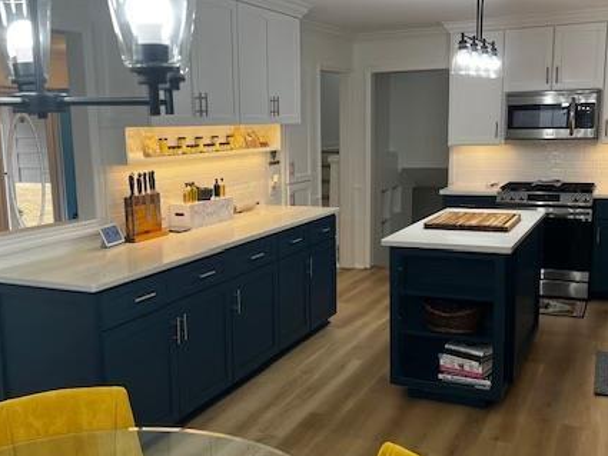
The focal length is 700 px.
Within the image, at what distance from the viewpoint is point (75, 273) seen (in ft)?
10.5

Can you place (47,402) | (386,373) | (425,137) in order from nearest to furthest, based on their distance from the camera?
(47,402) < (386,373) < (425,137)

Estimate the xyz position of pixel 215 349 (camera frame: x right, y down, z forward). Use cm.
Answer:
(-50, 68, 391)

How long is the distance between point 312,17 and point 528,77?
2.04m

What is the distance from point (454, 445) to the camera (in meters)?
3.52

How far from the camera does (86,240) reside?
152 inches

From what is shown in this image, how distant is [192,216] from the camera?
14.8 feet

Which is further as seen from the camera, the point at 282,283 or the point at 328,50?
the point at 328,50

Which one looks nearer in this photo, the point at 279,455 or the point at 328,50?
the point at 279,455

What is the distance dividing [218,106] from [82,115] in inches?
36.9

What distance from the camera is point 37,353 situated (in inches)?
125

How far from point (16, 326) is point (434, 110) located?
5.85 m

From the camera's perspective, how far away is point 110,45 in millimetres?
3846

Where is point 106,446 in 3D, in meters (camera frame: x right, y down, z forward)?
(-0.65, 0.72, 2.28)

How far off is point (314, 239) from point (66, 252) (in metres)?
1.90

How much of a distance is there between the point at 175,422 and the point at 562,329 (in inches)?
128

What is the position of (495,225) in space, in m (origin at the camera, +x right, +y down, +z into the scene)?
(1.13, -0.02, 4.22)

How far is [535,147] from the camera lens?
6.84 meters

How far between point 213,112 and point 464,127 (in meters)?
3.14

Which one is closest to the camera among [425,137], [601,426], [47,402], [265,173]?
[47,402]

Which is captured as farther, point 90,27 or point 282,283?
point 282,283

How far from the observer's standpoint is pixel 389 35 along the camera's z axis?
7161mm

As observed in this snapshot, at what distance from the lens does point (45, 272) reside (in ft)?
10.6
